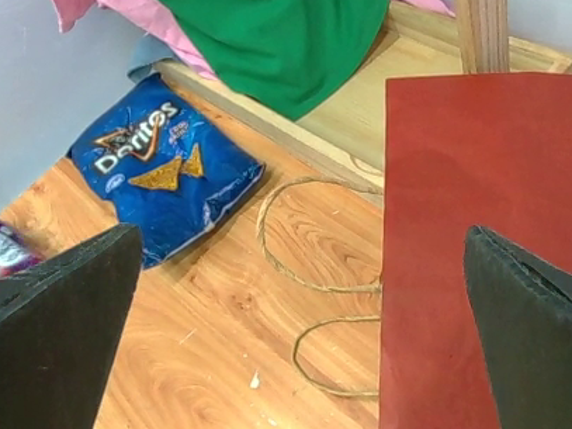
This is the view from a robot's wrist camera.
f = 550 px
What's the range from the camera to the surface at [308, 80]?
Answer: 67.6 cm
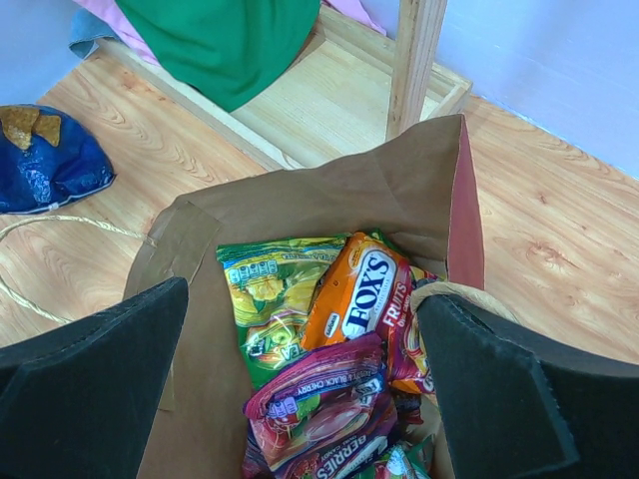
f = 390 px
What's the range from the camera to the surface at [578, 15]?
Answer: 37.8 cm
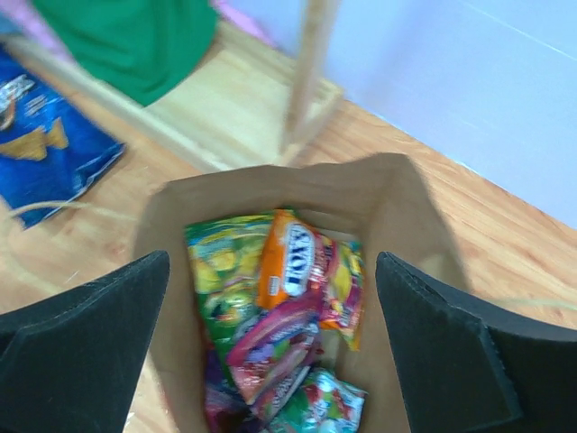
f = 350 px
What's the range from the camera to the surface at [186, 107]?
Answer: 58.3 cm
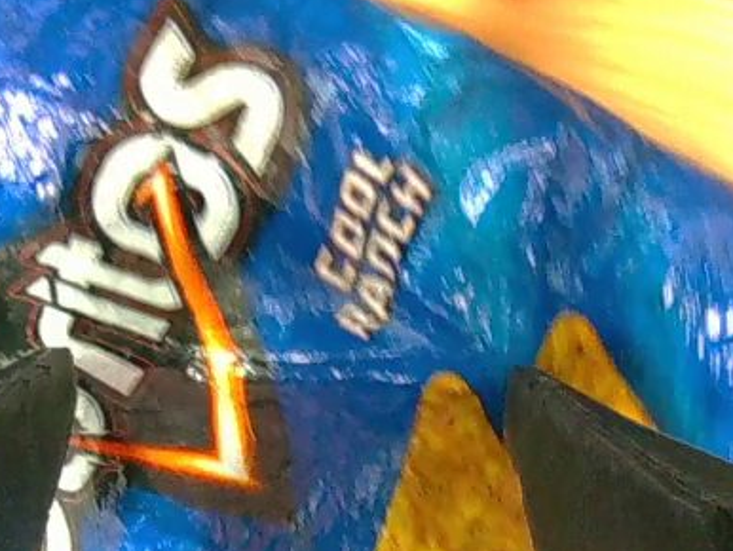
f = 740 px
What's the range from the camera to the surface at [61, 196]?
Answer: 13.0 cm
